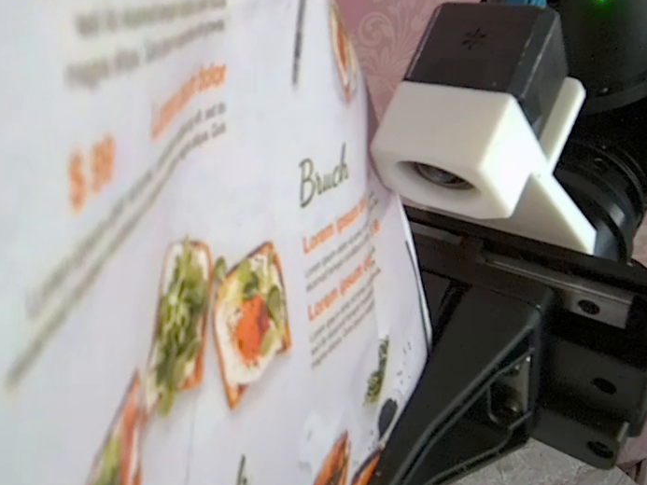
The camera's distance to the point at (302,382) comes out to 151 millimeters.
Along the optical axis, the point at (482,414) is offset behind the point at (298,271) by 103 millimeters.
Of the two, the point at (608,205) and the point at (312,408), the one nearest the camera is the point at (312,408).
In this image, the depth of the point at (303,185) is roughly 144 millimeters.
